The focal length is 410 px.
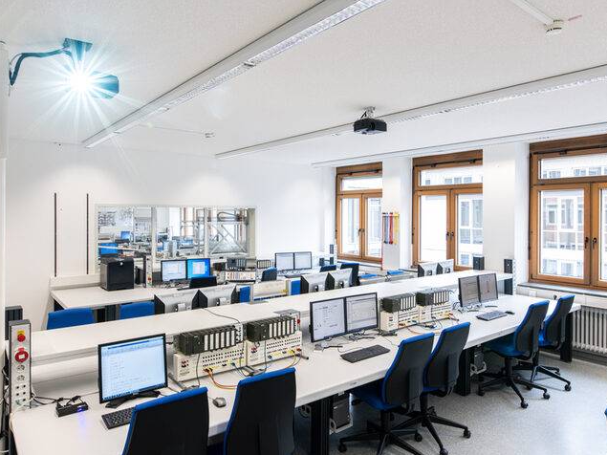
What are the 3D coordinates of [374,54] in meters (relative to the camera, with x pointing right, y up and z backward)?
(0.48, 1.18, -2.76)

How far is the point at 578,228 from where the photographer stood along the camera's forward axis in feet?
19.1

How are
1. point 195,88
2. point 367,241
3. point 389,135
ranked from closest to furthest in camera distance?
point 195,88, point 389,135, point 367,241

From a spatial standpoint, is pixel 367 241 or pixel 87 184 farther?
pixel 367 241

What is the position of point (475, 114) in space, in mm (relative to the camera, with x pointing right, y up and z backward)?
(1872, 1236, -4473)

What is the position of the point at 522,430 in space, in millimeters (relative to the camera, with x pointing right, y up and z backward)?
(1886, -1750, -3614)

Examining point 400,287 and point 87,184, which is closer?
point 400,287

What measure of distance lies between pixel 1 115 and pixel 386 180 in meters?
6.41

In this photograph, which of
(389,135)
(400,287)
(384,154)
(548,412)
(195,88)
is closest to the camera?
(195,88)

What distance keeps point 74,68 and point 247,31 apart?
4.33 feet

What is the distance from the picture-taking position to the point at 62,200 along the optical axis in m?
6.06

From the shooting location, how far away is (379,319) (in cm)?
414

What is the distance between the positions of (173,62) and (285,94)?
1122 millimetres

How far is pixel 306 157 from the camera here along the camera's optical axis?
7878 millimetres

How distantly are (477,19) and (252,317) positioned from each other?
2601mm

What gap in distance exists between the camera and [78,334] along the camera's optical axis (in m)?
2.90

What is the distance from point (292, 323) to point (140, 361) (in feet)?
4.01

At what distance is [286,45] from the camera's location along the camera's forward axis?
246 cm

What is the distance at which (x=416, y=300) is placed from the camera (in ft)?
14.7

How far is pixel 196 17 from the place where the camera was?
2.22m

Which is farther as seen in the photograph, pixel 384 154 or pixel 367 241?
pixel 367 241

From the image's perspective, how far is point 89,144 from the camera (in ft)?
19.1

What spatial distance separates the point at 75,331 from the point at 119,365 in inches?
30.5
